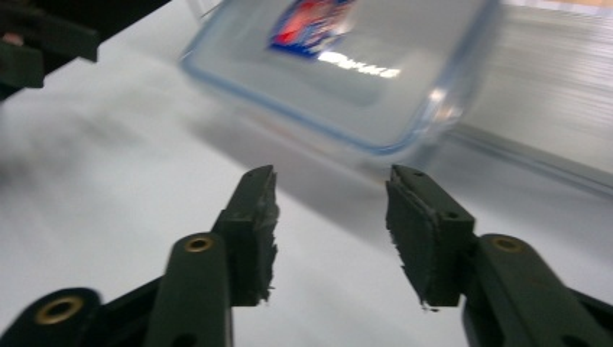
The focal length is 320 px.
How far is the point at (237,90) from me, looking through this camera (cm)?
20.1 cm
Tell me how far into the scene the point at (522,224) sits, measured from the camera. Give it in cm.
17.4 cm
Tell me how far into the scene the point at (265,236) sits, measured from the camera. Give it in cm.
8.1 cm
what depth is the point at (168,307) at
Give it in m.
0.052 m
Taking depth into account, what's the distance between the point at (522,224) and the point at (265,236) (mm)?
161 mm
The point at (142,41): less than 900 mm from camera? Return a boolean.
True
